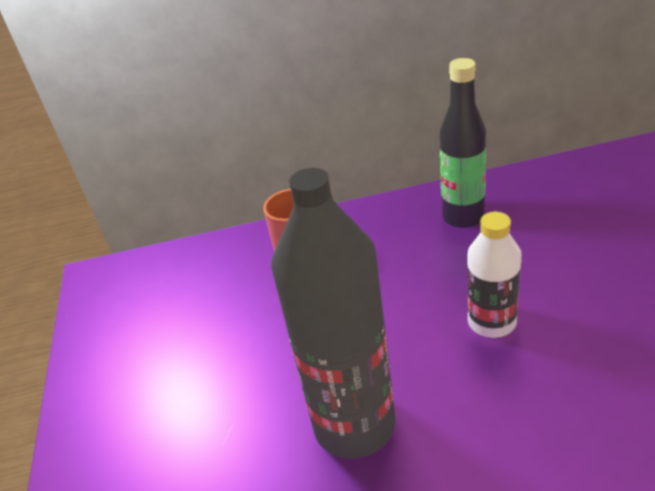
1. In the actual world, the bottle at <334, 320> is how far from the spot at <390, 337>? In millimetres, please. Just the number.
258
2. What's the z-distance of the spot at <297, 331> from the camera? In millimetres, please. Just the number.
563
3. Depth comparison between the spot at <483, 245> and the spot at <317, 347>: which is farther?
spot at <483, 245>
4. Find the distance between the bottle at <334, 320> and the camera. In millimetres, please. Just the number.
539
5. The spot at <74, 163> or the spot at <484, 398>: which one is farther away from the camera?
spot at <74, 163>
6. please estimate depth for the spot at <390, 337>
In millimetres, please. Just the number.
783
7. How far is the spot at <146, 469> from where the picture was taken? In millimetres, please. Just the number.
694
